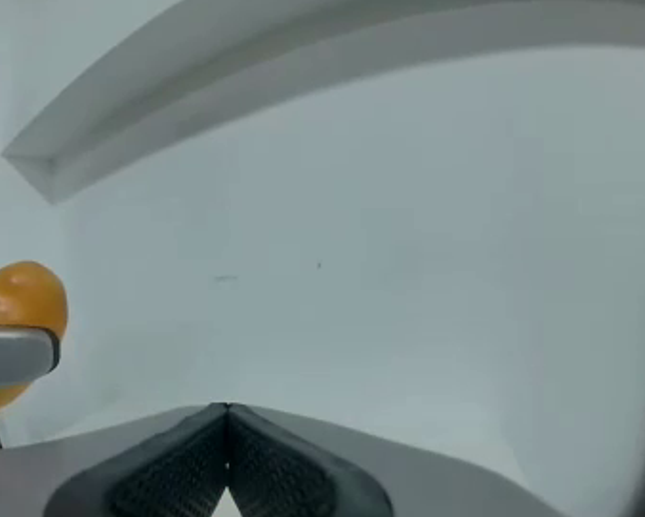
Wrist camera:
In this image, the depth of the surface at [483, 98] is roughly 40 cm.
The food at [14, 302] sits 8 cm from the camera.
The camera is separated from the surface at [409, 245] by 44 cm.
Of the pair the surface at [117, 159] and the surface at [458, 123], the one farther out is the surface at [117, 159].
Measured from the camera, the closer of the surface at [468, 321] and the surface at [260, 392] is the surface at [468, 321].
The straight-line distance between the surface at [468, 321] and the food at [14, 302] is 50 cm.
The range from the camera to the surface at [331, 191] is 45 cm.
